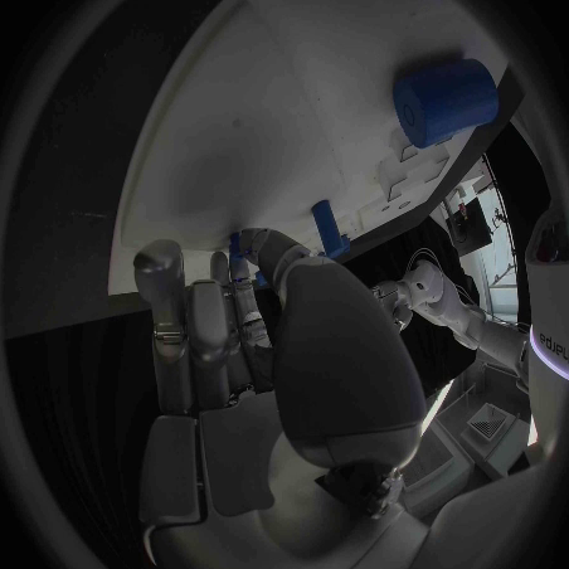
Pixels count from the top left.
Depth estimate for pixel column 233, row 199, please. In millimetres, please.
roughly 88 mm
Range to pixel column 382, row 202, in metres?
roughly 0.194 m
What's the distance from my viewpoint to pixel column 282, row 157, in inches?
roughly 3.0 in
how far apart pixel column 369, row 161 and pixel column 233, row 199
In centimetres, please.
roughly 11.4 cm
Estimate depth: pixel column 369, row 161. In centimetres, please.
roughly 11.9 cm
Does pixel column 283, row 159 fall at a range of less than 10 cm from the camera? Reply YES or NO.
YES
